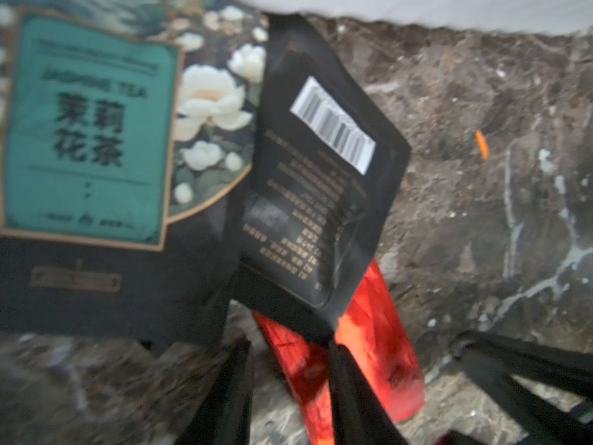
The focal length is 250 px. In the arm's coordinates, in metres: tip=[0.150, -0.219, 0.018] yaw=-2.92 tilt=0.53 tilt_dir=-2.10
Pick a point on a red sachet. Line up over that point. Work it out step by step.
Red sachet: pixel (374, 345)
Going straight down, the gripper lands at: (291, 355)
Gap right in the image ~ 0.029 m
Gap up in the image ~ 0.002 m
Image right, in the arm's axes = (cos(yaw), sin(yaw)) = (cos(-2.92), sin(-2.92)) = (-0.976, -0.220)
Image up, in the arm's axes = (-sin(yaw), cos(yaw)) = (0.220, -0.976)
Move = gap right * image right + gap up * image up = 0.029 * (-0.976, -0.220) + 0.002 * (0.220, -0.976) = (-0.028, -0.008) m
Target = tip + move = (0.150, -0.219) + (-0.028, -0.008) = (0.122, -0.227) m
Distance to move = sqrt((-0.028)**2 + (-0.008)**2) = 0.029 m
Lined up already (within 0.02 m)? 0.029 >= 0.02, so no
